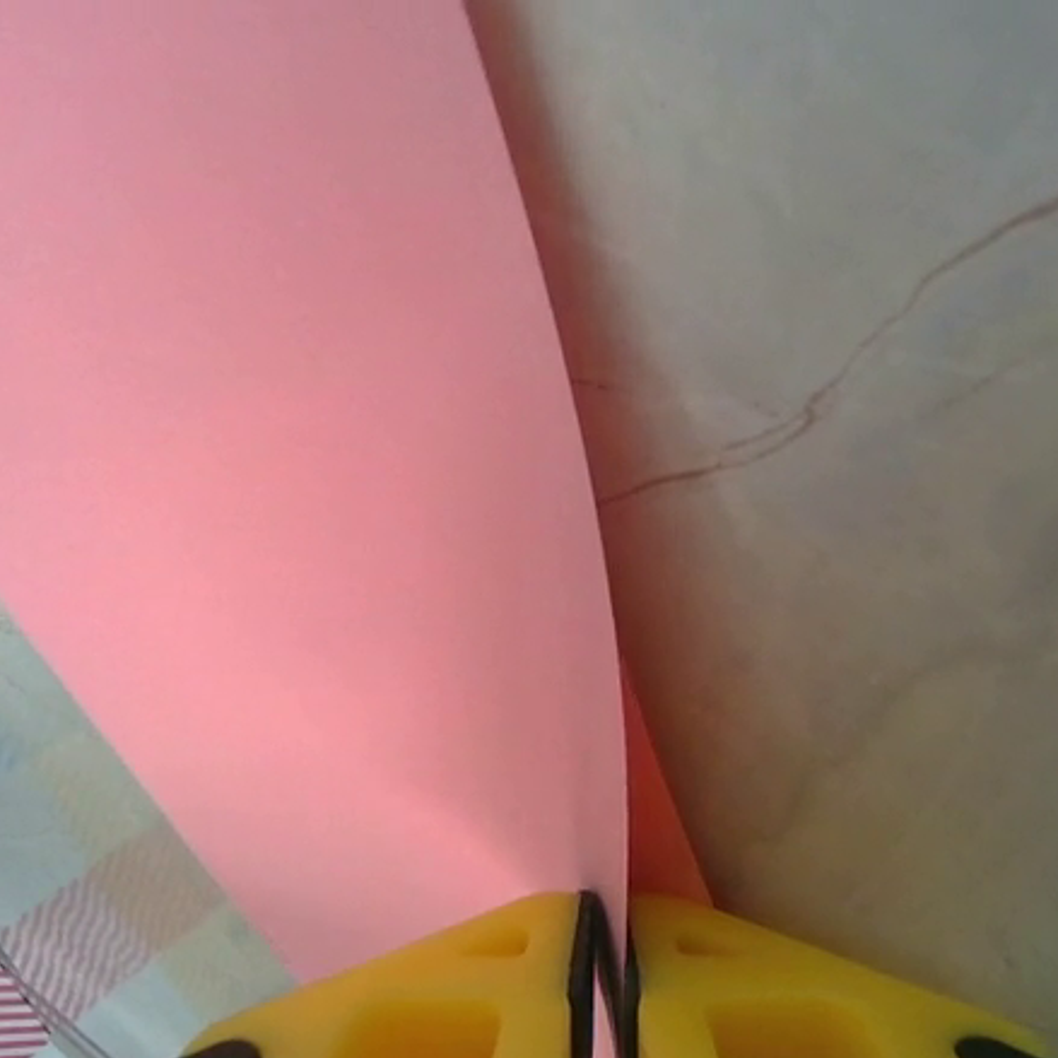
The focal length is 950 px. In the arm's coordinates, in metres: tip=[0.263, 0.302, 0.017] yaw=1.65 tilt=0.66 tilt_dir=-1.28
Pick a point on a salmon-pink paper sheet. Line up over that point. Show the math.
Salmon-pink paper sheet: at (189, 312)
Going straight down, the gripper lands at: (627, 908)
Error right in the image ≈ -0.047 m
Error up in the image ≈ 0.054 m
Image right, in the arm's axes = (cos(yaw), sin(yaw)) = (cos(1.65), sin(1.65)) = (-0.079, 0.997)
Image up, in the arm's axes = (-sin(yaw), cos(yaw)) = (-0.997, -0.079)
Move = error right × image right + error up × image up = -0.047 × (-0.079, 0.997) + 0.054 × (-0.997, -0.079) = (-0.050, -0.051) m
Target = tip + move = (0.263, 0.302) + (-0.050, -0.051) = (0.213, 0.251) m
Length of the move = √((-0.050)² + (-0.051)²) = 0.071 m
Lined up already (within 0.02 m)? 0.071 ≥ 0.02, so no
